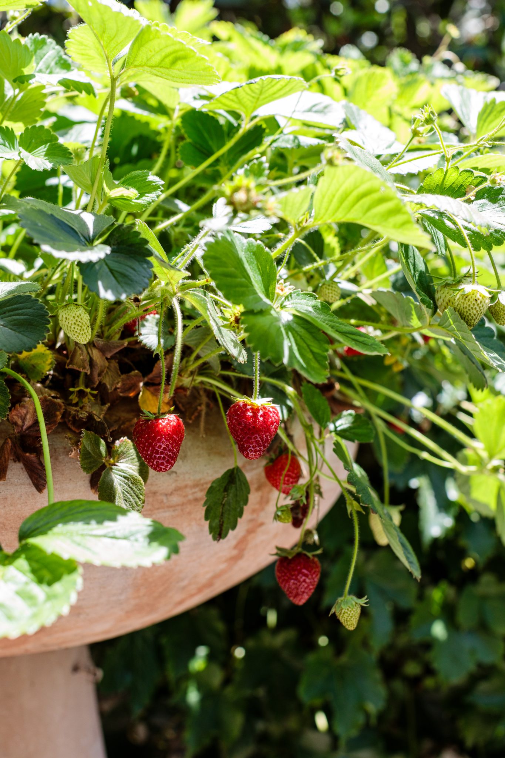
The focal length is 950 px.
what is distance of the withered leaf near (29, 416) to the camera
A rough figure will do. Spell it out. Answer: Fifty-five centimetres.
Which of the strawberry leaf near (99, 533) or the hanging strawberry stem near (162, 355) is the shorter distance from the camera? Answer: The strawberry leaf.
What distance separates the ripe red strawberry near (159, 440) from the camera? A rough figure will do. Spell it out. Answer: Fifty-two centimetres.
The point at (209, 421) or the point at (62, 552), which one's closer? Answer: The point at (62, 552).
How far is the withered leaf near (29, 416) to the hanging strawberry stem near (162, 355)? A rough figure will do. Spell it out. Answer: Nine centimetres.
